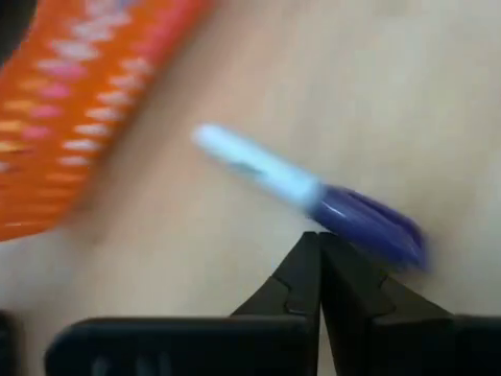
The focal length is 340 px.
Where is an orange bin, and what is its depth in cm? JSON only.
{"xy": [39, 123], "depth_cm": 10.7}
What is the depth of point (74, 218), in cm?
12.8
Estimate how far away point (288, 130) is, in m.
0.112
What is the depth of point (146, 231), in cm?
12.0
